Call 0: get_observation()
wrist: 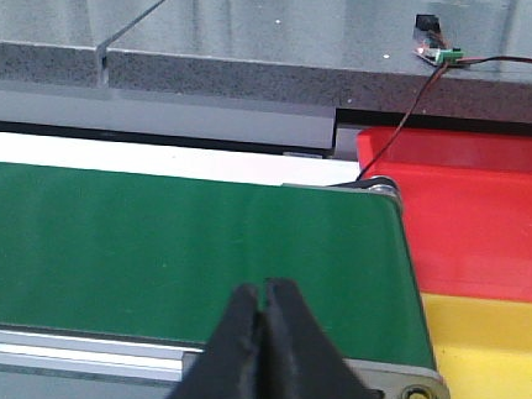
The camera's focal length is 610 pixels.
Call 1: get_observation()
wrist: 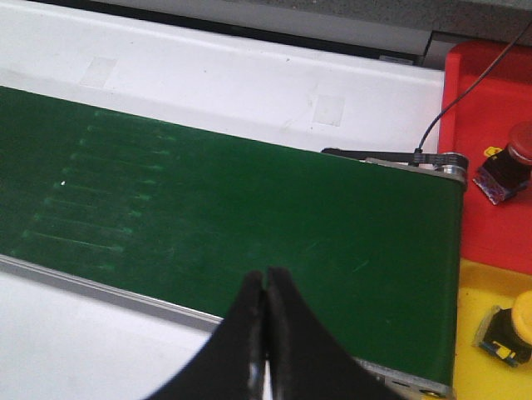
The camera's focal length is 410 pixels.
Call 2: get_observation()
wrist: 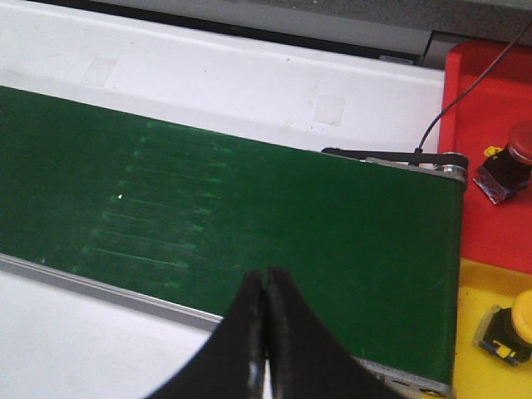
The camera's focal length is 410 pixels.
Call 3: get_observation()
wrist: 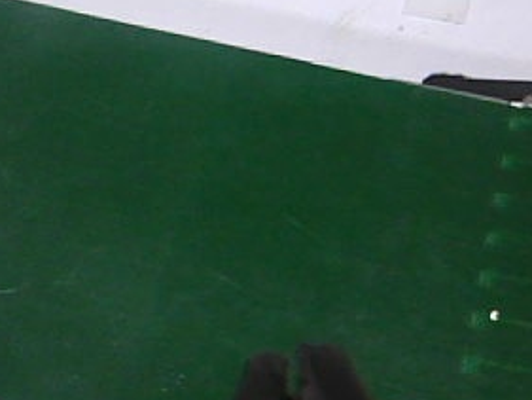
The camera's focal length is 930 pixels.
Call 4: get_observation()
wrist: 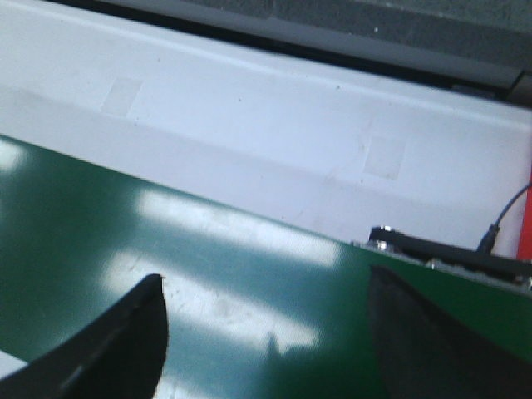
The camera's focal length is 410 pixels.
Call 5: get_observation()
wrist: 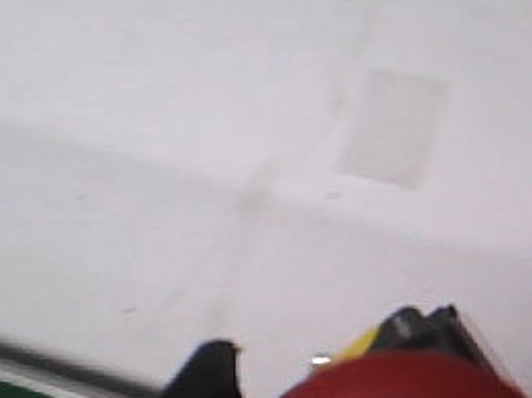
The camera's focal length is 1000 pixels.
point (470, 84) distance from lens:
14 inches
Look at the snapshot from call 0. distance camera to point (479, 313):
15 inches
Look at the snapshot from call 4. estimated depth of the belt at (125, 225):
12 inches
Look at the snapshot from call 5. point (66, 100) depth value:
15 inches
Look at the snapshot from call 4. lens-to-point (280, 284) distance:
11 inches
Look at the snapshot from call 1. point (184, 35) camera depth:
20 inches
